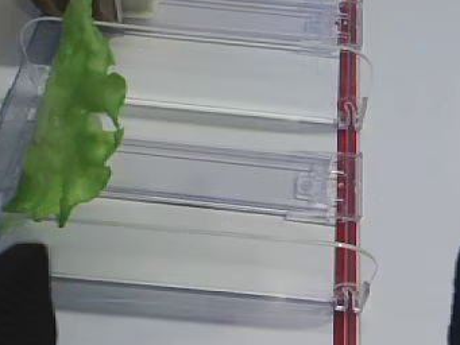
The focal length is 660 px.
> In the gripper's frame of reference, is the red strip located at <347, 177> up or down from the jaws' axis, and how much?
down: 7.4 centimeters
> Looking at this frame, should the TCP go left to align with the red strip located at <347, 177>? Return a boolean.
false
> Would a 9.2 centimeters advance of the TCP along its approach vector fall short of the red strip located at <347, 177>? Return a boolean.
true
